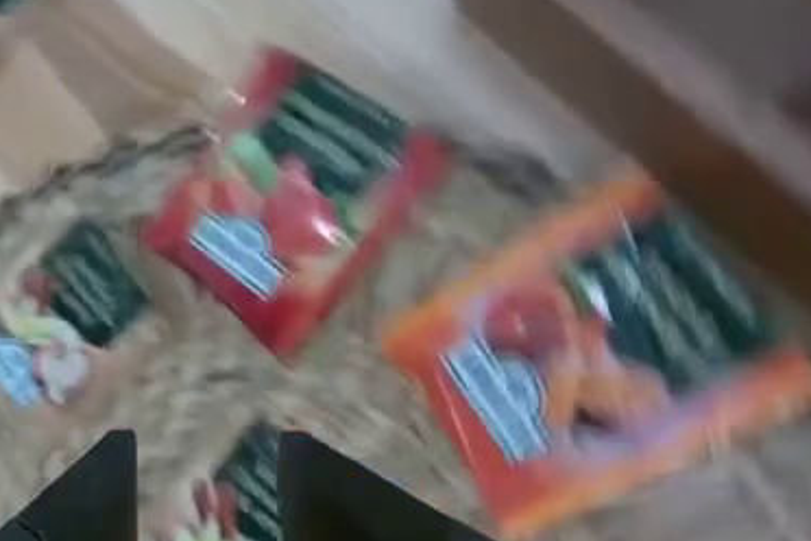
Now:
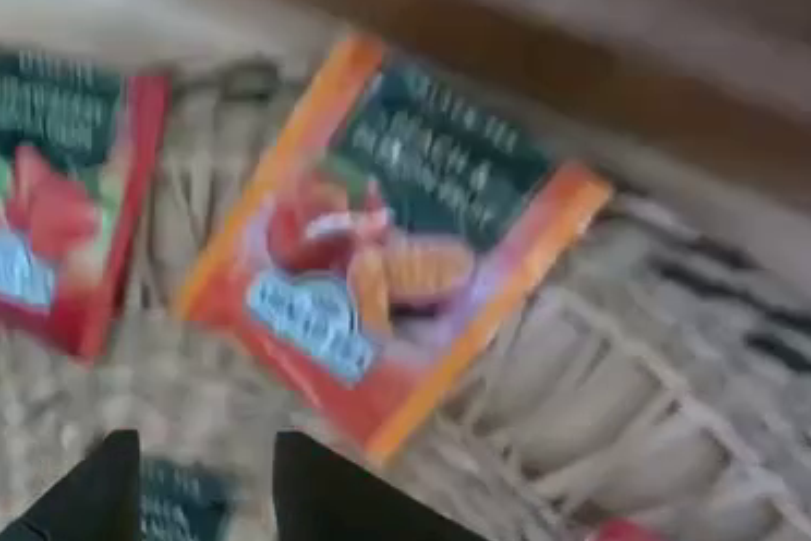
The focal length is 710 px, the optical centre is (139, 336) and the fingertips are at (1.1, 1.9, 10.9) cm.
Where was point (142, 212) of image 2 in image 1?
[379, 250]
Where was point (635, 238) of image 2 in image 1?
out of view
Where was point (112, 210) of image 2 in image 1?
[353, 238]
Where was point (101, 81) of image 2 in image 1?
[385, 130]
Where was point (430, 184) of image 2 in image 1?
[659, 325]
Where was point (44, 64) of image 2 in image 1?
[338, 96]
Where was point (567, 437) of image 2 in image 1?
out of view
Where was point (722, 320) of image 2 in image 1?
out of view
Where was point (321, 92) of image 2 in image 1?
[584, 212]
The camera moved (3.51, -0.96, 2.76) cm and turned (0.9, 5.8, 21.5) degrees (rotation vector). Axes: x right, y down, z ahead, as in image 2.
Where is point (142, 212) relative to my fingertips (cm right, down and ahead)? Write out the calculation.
In image 1: (379, 250)
Lens distortion: small
With the camera's turn undone = (379, 250) rotated by (-0.9, -5.8, -21.5) degrees = (258, 197)
Disparity in x = 258 - 142 = 116 px
Pixels from centre = 258 - 139 = 119 px
Depth = (focal length * move right - pixels from centre * move ahead) / disparity = (710 * 3.51 - 119 * 2.76) / 116 = (2492.1 - 328.44) / 116 = 2163.66 / 116 = 18.7 cm
Right of the camera = (x - centre x) * depth / focal length = (142 - 139) * 18.7 / 710 = 0.1 cm
Down from the camera = (y - centre y) * depth / focal length = (212 - 336) * 18.7 / 710 = -3.3 cm
Offset = (right, down, depth) - fingertips = (0.1, -3.3, 18.7) - (1.1, 1.9, 10.9) = (-1.0, -5.2, 7.8) cm
If I closed now, would that point be between the fingertips? no
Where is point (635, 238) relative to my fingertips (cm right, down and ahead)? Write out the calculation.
In image 1: out of view, so can't triangulate
Estimated depth ~ 14.6 cm
Right of the camera = (x - centre x) * depth / focal length = (635 - 139) * 14.6 / 710 = 10.2 cm
Down from the camera = (y - centre y) * depth / focal length = (238 - 336) * 14.6 / 710 = -2.0 cm
Offset = (right, down, depth) - fingertips = (10.2, -2.0, 14.6) - (1.1, 1.9, 10.9) = (9.1, -3.9, 3.7) cm
If I closed now, would that point be between the fingertips? no
